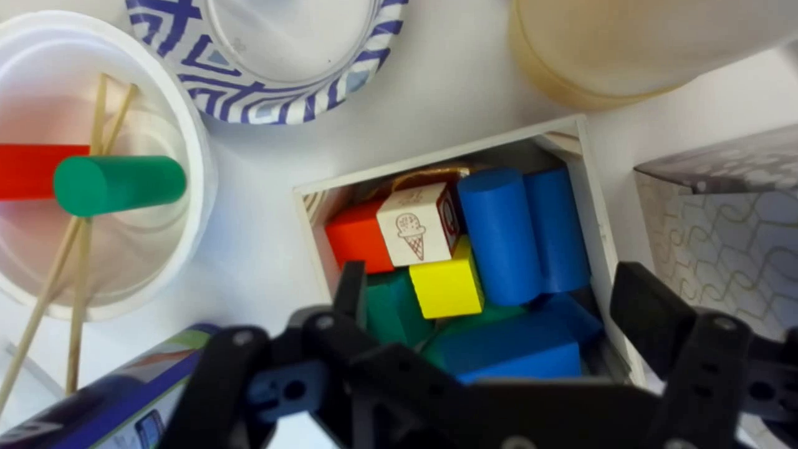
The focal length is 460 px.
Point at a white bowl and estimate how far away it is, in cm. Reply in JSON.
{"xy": [62, 45], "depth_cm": 23.5}
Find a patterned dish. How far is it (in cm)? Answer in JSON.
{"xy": [239, 95], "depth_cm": 24.5}
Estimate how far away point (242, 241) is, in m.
0.284
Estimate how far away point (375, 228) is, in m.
0.215
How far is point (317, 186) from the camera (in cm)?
21.4
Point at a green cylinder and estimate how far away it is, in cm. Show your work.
Pixel: (103, 184)
Opposite edges: (119, 156), (121, 211)
Size in the image = √((121 - 119)² + (211 - 156)²) = 55 px
Actual size ≈ 2.8 cm
Distance from the camera = focal length × actual size / size in the image = 460 × 2.8 / 55 = 23.4 cm
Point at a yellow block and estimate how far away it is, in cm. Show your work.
Pixel: (447, 285)
Opposite edges: (414, 288), (476, 273)
Size in the image = √((476 - 414)² + (288 - 273)²) = 64 px
Actual size ≈ 3.1 cm
Distance from the camera = focal length × actual size / size in the image = 460 × 3.1 / 64 = 22.3 cm
